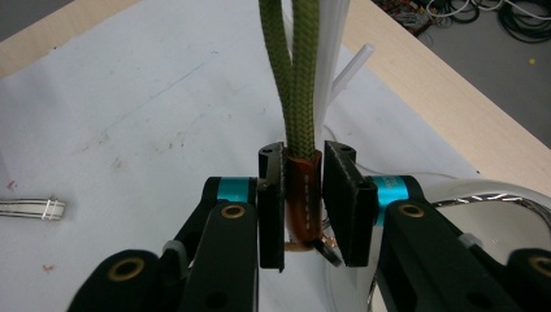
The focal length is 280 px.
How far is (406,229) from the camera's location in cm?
6.3

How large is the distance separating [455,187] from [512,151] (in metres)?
0.184

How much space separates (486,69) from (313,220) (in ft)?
3.990

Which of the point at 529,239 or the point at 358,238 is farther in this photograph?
the point at 529,239

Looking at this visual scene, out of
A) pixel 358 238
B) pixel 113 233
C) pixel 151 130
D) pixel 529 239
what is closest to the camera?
pixel 358 238

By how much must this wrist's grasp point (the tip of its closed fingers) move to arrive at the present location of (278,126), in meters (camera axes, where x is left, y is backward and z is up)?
(0.005, -0.168, 0.035)

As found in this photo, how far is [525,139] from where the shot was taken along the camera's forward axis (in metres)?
0.279

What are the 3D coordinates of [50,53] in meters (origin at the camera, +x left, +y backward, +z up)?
(0.266, -0.331, 0.120)

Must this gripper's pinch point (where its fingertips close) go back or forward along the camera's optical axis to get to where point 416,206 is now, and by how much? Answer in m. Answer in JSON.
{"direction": "back", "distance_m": 0.041}

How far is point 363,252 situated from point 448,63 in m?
1.179

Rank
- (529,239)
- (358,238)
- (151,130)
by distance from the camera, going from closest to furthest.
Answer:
(358,238)
(529,239)
(151,130)

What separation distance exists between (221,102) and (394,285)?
25.7 centimetres

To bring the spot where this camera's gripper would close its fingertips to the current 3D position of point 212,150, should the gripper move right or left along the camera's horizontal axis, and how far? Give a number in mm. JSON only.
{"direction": "left", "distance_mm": 70}

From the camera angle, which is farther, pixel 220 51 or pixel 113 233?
pixel 220 51

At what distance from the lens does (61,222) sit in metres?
0.264

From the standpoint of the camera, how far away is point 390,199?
0.079 metres

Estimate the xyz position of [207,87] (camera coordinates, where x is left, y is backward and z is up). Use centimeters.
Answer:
(7.2, -30.1, 7.2)

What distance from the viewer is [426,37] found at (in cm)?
106.2

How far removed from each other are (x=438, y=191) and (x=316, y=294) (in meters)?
0.132

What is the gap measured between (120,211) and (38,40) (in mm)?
273

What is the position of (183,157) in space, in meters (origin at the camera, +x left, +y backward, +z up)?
(0.089, -0.277, -0.002)

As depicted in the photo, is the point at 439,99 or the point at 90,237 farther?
the point at 439,99

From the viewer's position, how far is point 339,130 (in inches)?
10.82

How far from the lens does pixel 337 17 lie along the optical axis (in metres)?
0.087

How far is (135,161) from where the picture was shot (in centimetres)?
27.9

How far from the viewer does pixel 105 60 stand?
0.322 m

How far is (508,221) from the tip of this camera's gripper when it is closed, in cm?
12.3
